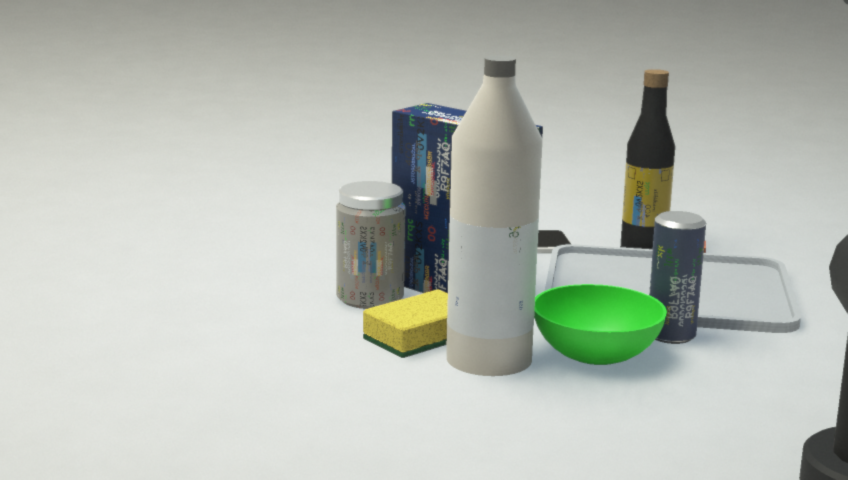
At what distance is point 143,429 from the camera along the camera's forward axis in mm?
1207

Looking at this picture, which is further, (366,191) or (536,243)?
(366,191)

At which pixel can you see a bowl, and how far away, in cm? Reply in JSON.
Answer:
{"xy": [598, 316], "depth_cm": 143.7}

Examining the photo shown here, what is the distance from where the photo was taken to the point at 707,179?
2051mm

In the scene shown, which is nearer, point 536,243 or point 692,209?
point 536,243

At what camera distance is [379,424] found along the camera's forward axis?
122.5 centimetres

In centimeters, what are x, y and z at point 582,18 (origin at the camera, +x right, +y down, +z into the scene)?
(42.2, -58.9, 356.3)

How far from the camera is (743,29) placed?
3.439 m

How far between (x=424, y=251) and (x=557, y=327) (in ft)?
0.836

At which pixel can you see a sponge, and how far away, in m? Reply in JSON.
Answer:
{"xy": [408, 324], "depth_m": 1.372}

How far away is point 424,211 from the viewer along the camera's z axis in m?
1.522

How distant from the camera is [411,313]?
55.17 inches

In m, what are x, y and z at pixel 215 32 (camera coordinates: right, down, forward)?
(-0.505, -0.502, 3.241)

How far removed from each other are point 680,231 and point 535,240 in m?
0.167

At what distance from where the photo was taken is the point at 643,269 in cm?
163.9

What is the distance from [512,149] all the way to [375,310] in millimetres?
254

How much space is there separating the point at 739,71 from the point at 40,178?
1.568m

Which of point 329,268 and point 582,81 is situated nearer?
point 329,268

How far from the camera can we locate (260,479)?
1.122 meters
